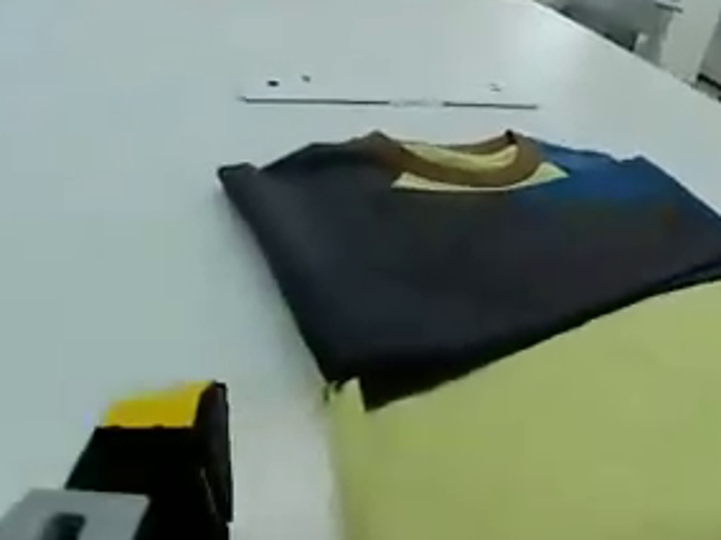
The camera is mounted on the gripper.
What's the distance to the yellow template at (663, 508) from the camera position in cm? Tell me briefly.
Roughly 16.6 centimetres.
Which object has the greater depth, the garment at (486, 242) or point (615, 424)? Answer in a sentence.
That would be the garment at (486, 242).
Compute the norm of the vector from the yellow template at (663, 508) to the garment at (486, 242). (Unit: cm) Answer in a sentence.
It's about 16.7 centimetres.
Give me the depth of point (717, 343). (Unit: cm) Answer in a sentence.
The depth is 24.1 centimetres.
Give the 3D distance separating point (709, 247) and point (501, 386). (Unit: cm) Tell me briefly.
Looks like 20.7 centimetres.
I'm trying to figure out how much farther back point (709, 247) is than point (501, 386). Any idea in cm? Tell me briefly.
Something like 9.3 centimetres.
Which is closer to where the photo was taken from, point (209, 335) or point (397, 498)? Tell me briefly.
Going with point (397, 498).
